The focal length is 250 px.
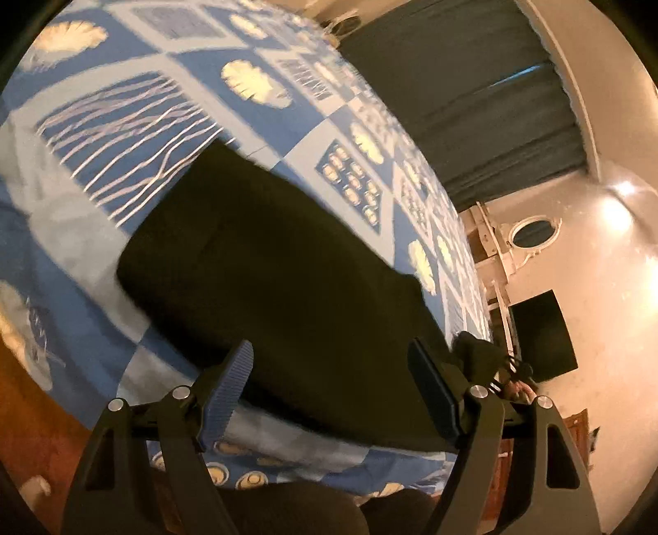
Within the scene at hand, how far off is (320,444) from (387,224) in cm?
35.6

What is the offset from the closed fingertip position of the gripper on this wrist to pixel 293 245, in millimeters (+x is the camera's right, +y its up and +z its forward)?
(-26, 56, 50)

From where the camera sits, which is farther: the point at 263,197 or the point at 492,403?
the point at 263,197

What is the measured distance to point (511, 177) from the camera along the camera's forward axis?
2461mm

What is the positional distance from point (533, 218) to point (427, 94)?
2.008 m

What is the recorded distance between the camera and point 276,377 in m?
0.140

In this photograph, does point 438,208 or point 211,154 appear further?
point 438,208

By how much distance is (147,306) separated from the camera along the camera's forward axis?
0.356 feet

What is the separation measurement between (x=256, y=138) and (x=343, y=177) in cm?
15.9

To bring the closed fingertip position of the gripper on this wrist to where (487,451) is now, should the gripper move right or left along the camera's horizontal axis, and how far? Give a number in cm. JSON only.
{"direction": "right", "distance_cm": 4.1}

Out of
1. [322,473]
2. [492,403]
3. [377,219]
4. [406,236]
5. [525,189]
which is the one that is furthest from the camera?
[525,189]

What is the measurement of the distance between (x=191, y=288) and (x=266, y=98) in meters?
0.307

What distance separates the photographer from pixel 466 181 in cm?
272.2

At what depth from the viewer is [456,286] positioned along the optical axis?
27.81 inches

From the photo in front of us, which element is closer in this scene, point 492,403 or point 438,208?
point 492,403

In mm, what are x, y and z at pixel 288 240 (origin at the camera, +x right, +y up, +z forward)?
(-30, 24, 177)

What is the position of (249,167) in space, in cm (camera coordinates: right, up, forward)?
(-6.1, 8.0, 17.1)

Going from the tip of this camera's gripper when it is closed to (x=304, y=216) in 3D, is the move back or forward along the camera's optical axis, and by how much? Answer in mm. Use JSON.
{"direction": "forward", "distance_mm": 63}

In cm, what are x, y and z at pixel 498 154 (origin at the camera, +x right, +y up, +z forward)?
(209.6, 147.9, 233.8)

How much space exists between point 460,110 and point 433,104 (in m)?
0.327

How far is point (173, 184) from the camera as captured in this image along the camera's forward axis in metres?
0.146

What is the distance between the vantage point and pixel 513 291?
213.0 cm

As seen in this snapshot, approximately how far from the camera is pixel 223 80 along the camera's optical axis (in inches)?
8.96

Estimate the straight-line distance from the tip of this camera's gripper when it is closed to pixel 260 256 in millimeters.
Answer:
72

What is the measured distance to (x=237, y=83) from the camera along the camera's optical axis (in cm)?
24.9

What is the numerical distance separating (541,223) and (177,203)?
3.536m

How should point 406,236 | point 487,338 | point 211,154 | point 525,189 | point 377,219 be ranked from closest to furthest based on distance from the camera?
point 211,154, point 377,219, point 406,236, point 487,338, point 525,189
